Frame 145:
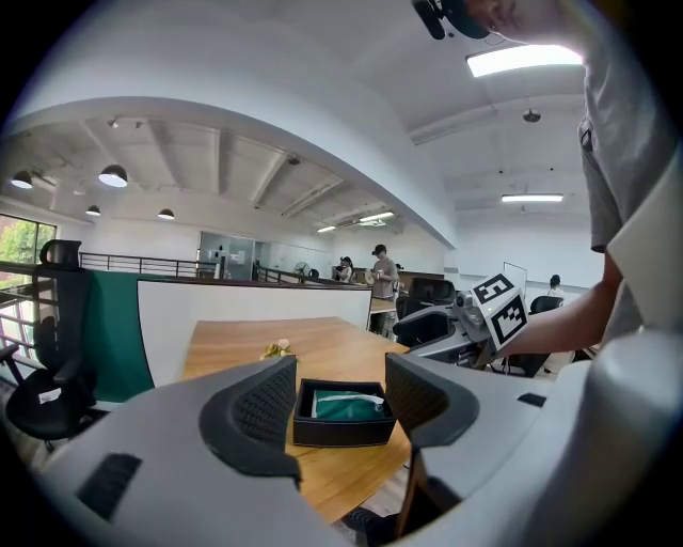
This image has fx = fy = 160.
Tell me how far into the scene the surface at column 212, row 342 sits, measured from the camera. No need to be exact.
0.6 m from the camera.

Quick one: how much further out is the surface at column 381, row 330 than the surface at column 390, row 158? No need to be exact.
The surface at column 381, row 330 sits 0.9 m further back.

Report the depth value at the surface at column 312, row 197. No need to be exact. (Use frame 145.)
Close to 4.5 m.

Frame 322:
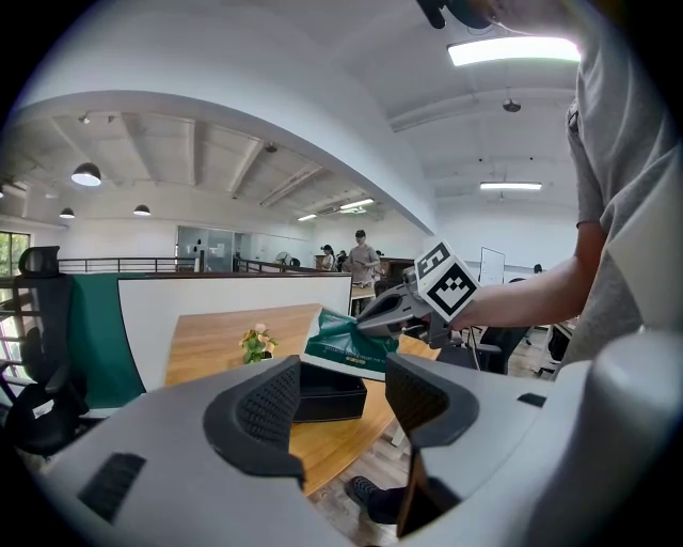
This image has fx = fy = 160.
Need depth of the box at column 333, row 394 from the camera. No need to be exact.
Around 0.3 m.

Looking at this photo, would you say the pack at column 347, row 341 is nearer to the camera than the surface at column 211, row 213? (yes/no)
Yes

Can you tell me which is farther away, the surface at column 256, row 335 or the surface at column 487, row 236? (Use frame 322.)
The surface at column 487, row 236 is further away.

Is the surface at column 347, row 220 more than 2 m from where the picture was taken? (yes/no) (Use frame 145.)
Yes

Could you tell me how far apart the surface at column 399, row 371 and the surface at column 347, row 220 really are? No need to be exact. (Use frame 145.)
The distance is about 5.6 m.

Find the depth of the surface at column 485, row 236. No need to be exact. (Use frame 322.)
3.3 m, roughly.

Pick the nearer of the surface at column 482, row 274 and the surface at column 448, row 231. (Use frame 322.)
The surface at column 482, row 274.

